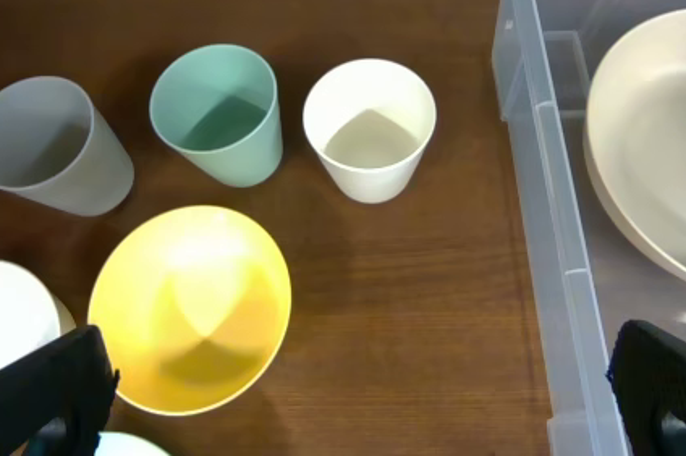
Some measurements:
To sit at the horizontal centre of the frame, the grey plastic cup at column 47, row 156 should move right.
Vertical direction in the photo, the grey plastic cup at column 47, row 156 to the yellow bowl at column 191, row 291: down.
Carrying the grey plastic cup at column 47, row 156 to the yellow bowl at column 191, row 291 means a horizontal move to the right in the frame.
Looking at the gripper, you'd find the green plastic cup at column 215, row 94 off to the left in this shot.
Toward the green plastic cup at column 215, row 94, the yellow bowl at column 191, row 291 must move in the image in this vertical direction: up.
